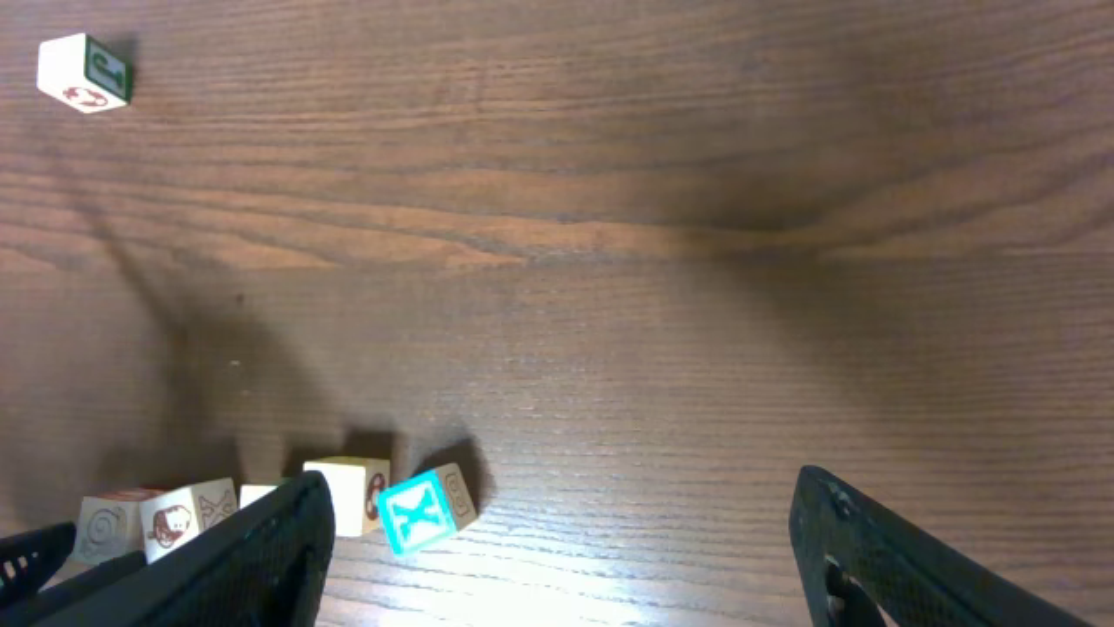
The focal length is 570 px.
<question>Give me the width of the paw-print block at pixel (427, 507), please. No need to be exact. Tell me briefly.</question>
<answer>That'd be about 4 centimetres.</answer>
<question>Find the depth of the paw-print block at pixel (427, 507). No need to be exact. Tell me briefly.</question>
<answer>It's roughly 24 centimetres from the lens.</answer>
